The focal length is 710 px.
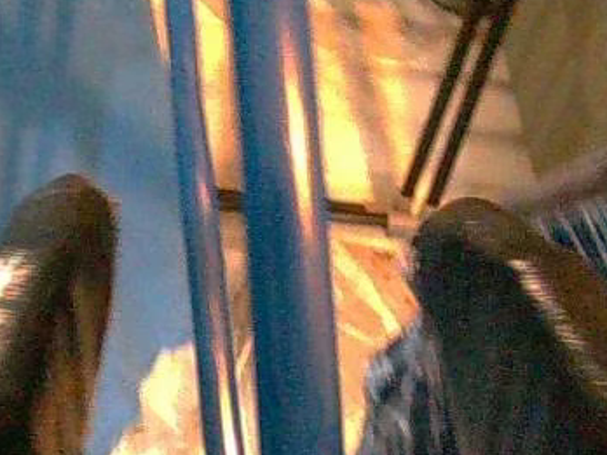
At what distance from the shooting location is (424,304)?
0.353 feet

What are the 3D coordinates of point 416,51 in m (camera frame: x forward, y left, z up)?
(0.981, -0.153, 0.243)

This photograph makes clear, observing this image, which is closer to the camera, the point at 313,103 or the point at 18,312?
the point at 18,312

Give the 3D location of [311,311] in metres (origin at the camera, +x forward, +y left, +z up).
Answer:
(0.101, -0.001, -0.012)

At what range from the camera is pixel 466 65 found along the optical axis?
0.77 meters

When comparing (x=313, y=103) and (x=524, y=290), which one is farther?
(x=313, y=103)

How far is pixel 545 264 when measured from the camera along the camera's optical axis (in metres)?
0.08

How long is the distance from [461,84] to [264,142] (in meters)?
0.71

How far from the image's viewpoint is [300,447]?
0.10 m

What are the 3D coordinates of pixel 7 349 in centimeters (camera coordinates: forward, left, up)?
(6.0, 2.6, -1.1)

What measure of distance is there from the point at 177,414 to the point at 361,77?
49.5 cm

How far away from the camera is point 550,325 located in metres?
0.07

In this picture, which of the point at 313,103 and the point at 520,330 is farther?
the point at 313,103

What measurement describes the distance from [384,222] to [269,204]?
0.78 m

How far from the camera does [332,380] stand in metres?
0.10

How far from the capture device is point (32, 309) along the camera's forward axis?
0.06m

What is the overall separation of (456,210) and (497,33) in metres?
0.69

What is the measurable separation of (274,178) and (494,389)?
0.04 m

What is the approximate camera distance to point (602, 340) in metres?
0.07

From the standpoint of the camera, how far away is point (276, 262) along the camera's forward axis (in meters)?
0.10

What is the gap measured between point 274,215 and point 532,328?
0.04m
